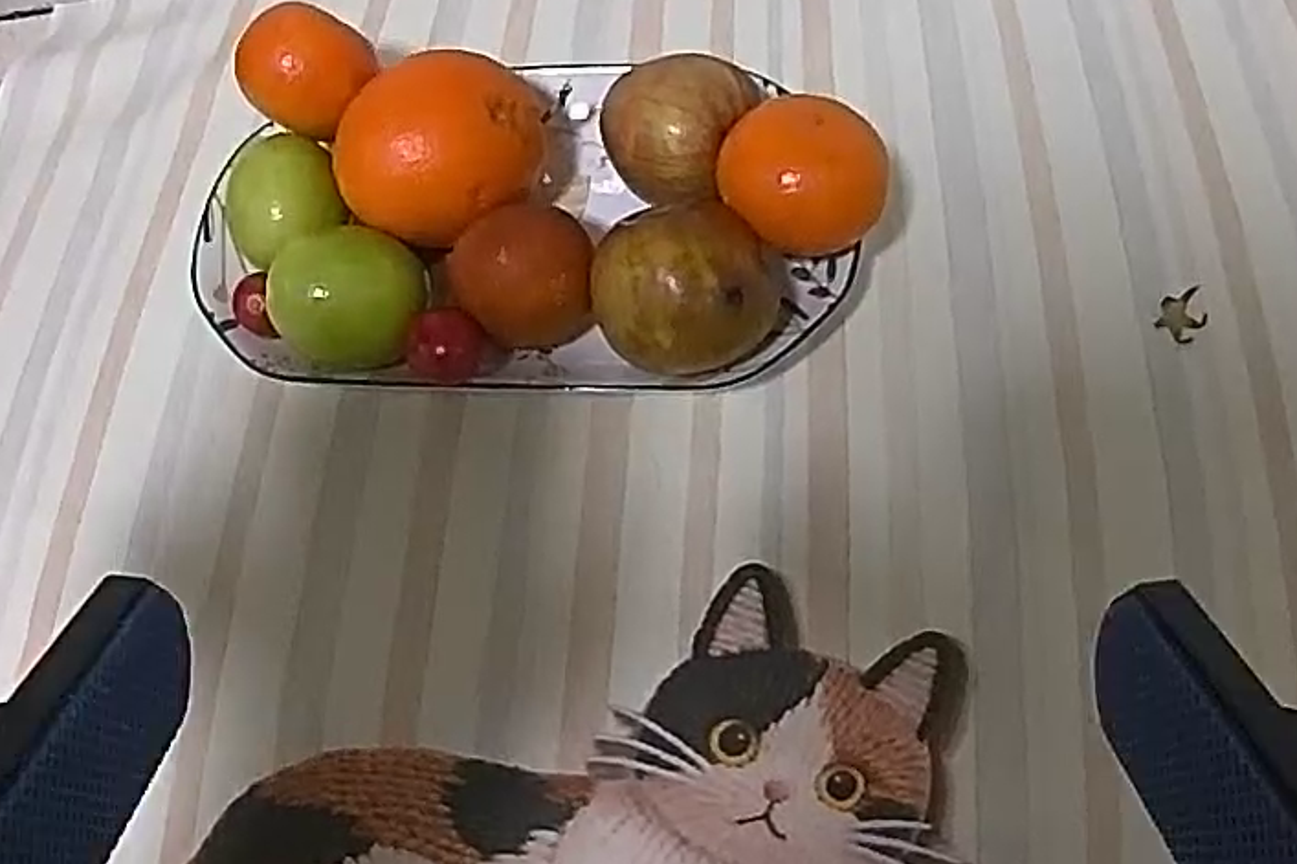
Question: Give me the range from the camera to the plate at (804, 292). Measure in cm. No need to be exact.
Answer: Roughly 43 centimetres.

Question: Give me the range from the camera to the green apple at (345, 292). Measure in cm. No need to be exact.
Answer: Roughly 41 centimetres.

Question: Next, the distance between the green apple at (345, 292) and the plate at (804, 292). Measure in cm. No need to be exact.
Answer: Roughly 17 centimetres.

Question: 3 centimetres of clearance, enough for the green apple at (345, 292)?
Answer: No.

